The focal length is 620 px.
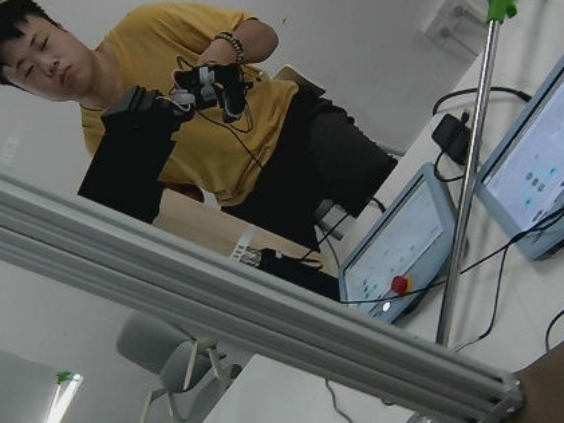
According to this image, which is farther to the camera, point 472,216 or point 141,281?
point 472,216

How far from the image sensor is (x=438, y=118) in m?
1.156

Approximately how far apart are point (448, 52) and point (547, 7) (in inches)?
56.97

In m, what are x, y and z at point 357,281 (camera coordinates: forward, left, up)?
(1.142, -0.139, -0.130)

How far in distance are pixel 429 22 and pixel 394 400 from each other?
6.579ft

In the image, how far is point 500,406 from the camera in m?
0.568

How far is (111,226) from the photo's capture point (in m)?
0.450

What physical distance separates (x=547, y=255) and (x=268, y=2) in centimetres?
172.8

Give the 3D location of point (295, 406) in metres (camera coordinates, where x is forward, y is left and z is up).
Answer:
(1.224, -0.027, -0.389)

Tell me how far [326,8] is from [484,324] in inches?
66.95

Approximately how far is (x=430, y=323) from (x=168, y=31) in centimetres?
98.9

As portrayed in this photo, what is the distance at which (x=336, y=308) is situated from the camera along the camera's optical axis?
51.8 centimetres

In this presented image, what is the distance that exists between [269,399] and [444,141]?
672 millimetres

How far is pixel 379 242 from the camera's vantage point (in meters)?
1.124

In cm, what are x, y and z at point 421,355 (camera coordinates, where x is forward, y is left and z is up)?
(53.5, -12.1, -12.5)

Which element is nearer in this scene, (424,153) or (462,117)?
(462,117)

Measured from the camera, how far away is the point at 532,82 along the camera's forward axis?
94.9cm

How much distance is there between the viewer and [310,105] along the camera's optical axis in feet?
5.290

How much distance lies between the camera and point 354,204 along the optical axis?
140.9cm

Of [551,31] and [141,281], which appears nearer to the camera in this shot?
[141,281]

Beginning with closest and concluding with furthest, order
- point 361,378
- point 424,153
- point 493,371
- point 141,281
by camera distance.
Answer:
point 141,281, point 361,378, point 493,371, point 424,153

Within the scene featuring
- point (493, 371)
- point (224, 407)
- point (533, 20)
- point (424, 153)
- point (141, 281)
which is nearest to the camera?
point (141, 281)

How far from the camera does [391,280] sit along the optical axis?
1.035 m
